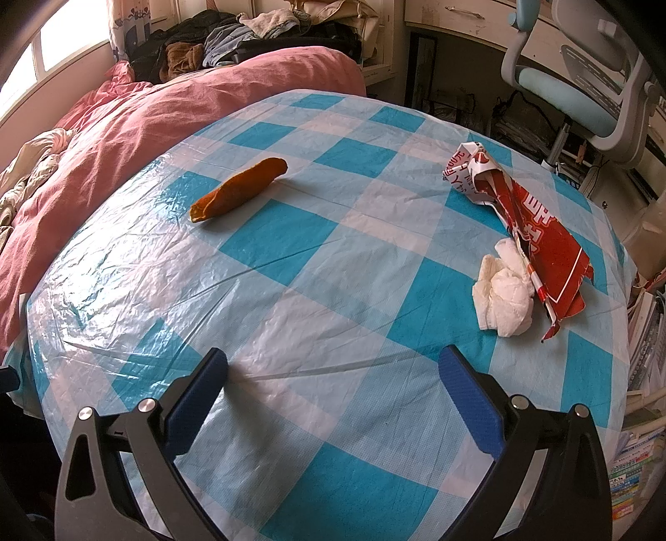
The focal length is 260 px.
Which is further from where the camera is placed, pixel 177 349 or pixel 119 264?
pixel 119 264

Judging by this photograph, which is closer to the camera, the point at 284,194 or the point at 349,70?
the point at 284,194

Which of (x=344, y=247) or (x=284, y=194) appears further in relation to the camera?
(x=284, y=194)

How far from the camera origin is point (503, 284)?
110 millimetres

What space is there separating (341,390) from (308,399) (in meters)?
0.014

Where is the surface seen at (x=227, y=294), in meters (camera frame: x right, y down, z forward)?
(-0.055, 0.008, 0.127)

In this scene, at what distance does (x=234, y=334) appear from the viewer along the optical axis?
0.376 feet

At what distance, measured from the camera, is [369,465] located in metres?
0.082

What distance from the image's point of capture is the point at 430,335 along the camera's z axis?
11.3cm

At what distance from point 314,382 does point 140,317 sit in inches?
4.23

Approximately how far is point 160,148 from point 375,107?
0.266 metres

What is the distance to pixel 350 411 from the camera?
95 millimetres

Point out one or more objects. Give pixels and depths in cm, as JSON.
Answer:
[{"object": "blue-checked tablecloth", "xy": [299, 266], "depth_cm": 13.6}, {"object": "crumpled white tissue", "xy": [505, 293], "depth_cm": 10.7}, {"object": "red-and-white wrapper", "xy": [528, 220], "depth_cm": 13.2}, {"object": "orange peel", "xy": [239, 189], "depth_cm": 15.7}]

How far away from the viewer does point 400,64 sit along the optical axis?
665mm

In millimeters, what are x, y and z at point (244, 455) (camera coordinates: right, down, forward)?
(-37, 73, 83)

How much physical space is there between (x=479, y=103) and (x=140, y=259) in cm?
140.8

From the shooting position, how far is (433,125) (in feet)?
0.779

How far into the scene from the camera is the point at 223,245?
0.146 meters
